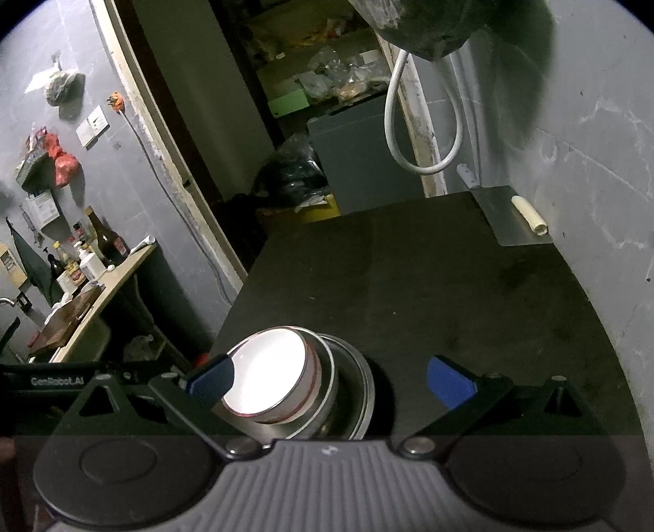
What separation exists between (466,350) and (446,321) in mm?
44

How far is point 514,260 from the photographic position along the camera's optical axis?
1.080 feet

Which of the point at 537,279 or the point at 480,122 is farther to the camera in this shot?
the point at 480,122

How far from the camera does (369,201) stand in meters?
1.226

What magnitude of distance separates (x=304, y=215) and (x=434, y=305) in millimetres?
1568

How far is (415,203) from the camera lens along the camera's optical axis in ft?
1.731

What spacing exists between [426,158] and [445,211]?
334mm

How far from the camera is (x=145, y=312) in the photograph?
106.3 cm

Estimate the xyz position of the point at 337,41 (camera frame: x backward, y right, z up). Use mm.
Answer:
(-1444, 40, 1523)

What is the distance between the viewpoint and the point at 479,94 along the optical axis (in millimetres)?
452

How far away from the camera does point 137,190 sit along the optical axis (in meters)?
0.853

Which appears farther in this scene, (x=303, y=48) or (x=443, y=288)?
(x=303, y=48)

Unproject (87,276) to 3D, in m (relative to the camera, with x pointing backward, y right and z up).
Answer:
(-0.976, -1.032, 0.033)

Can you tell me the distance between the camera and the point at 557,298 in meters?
0.263

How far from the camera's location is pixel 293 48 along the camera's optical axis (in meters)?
1.481

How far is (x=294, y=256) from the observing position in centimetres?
52.2

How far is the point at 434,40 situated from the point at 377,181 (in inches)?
35.03

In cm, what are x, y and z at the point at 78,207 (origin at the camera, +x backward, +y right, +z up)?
(-91.0, -106.4, 32.4)

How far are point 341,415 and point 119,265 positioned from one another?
3.672 feet

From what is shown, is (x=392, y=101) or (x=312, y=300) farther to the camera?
(x=392, y=101)

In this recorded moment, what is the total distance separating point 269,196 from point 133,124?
110.5 cm

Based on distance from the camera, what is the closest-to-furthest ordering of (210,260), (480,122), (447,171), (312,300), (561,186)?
1. (561,186)
2. (312,300)
3. (480,122)
4. (447,171)
5. (210,260)

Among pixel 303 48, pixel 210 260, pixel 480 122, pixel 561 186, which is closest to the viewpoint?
pixel 561 186
